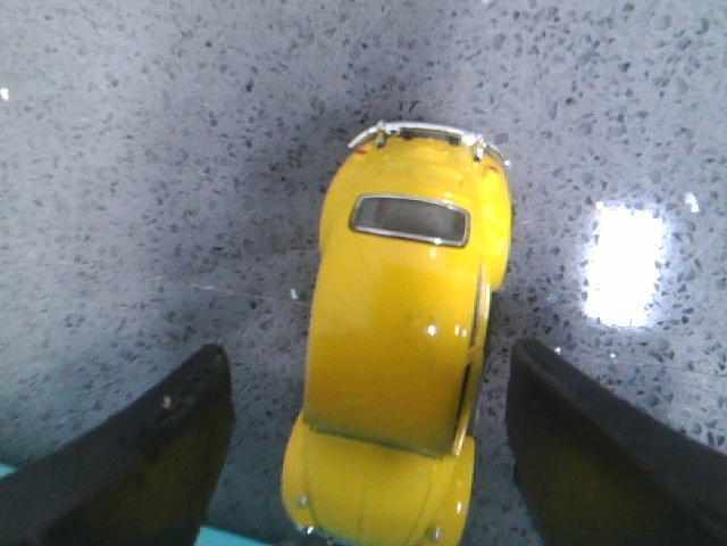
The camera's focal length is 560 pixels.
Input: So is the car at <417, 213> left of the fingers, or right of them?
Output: right
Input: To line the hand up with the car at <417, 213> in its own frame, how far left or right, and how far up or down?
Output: right 0.011 meters / up 0.039 meters
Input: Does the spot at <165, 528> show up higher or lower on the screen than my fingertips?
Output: lower
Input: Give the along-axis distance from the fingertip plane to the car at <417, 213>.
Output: 0.011 meters
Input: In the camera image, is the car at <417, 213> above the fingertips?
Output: yes
